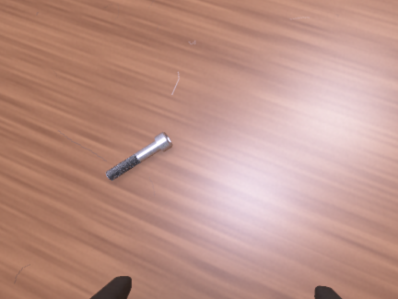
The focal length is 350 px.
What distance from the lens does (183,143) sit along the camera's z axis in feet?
0.599

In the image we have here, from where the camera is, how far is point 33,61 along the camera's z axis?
20.9 cm

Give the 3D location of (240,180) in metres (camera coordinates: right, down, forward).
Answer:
(0.021, 0.015, 0.174)

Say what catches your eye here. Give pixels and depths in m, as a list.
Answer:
- bolt (140, 156): 0.178 m

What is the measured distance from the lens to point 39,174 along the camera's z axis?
0.197 meters

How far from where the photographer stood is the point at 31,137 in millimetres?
201

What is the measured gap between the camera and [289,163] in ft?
0.557

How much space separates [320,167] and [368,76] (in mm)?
52

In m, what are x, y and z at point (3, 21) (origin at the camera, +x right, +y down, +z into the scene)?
(-0.119, -0.079, 0.217)

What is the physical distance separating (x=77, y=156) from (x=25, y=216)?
0.042 m

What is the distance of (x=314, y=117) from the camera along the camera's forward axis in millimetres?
171

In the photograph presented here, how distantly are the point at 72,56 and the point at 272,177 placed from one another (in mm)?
133

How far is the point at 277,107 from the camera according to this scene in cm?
17.5

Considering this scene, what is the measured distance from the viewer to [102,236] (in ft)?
0.604
